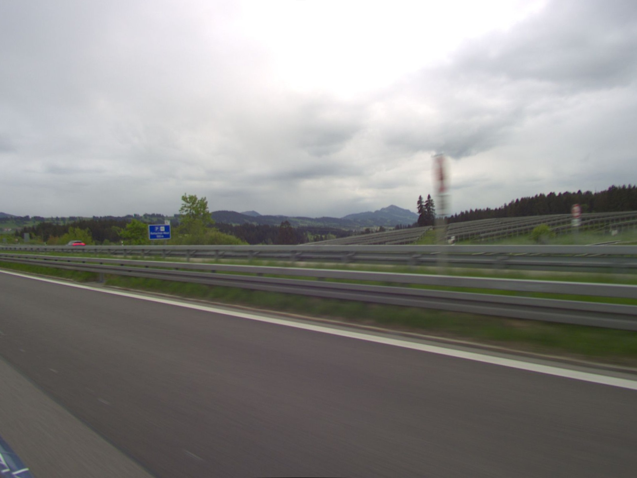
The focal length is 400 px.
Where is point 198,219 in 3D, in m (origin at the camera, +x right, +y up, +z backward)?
(-21.01, 3.38, -68.91)

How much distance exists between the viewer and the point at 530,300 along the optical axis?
5.72 metres

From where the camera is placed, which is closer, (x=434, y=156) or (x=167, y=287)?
(x=434, y=156)

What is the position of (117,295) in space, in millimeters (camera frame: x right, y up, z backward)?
(-6079, -1659, -11776)

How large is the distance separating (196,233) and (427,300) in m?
54.8

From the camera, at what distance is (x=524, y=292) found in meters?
6.24

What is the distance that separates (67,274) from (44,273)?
117 inches

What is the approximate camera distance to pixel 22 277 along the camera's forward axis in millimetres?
19683

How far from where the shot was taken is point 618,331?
16.7ft

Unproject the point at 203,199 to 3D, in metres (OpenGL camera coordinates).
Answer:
(-19.76, 6.55, -67.33)

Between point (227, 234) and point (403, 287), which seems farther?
point (227, 234)

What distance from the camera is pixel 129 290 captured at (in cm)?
1267

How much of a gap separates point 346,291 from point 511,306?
9.64ft

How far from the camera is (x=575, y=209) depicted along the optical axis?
2234 cm

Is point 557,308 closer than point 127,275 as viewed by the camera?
Yes

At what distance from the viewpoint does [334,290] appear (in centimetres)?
800

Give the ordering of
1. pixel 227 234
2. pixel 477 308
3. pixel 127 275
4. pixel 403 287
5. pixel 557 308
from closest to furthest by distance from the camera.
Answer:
1. pixel 557 308
2. pixel 477 308
3. pixel 403 287
4. pixel 127 275
5. pixel 227 234

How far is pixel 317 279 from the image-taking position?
937cm

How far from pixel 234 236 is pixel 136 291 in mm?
44527

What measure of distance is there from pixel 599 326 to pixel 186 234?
67.1 m

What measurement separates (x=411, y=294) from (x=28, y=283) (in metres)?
17.0

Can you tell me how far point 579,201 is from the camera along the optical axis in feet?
73.7

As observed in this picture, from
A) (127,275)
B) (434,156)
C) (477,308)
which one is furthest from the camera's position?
(127,275)
